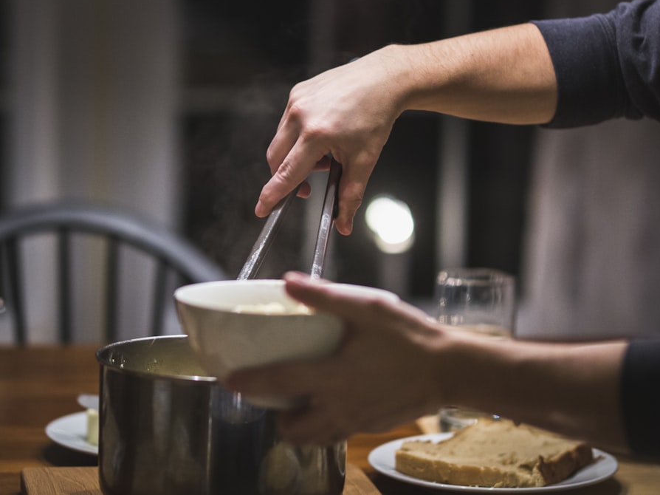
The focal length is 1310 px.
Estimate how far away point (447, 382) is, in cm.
88.7
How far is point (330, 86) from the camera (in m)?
1.165
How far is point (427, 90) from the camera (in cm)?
124.1
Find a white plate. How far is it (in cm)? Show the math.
Location: (577, 479)
Opposite edges: (369, 462), (608, 477)
Span in pixels = sqrt((608 - 369)^2 + (477 - 462)^2) = 239 px
True span: about 21.3 cm
Depth = focal length * true span / span in pixels = 1310 * 21.3 / 239 = 116.7 cm
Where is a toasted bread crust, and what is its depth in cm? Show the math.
Location: (494, 456)
Opposite edges: (395, 459), (591, 455)
Span in pixels = sqrt((591 - 395)^2 + (459 - 455)^2) = 196 px
True span: about 17.2 cm
Depth = focal length * true span / span in pixels = 1310 * 17.2 / 196 = 115.0 cm
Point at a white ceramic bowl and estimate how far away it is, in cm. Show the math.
Location: (256, 326)
Opposite edges: (181, 323), (396, 299)
Span in pixels = sqrt((396 - 181)^2 + (323 - 299)^2) = 216 px
True span: about 14.4 cm
Depth = focal length * true span / span in pixels = 1310 * 14.4 / 216 = 87.3 cm
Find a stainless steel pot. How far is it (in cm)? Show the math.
Location: (194, 431)
Opposite edges: (101, 393), (340, 490)
Span in pixels = sqrt((340 - 101)^2 + (490 - 393)^2) = 258 px
True span: about 18.5 cm
Depth = focal length * true span / span in pixels = 1310 * 18.5 / 258 = 93.9 cm
